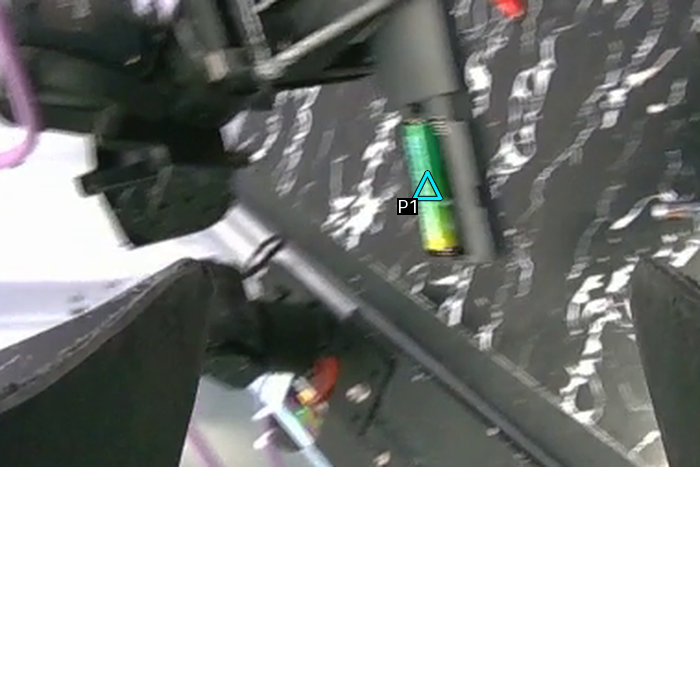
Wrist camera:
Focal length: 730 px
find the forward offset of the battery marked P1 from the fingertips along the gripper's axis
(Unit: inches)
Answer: 3 in
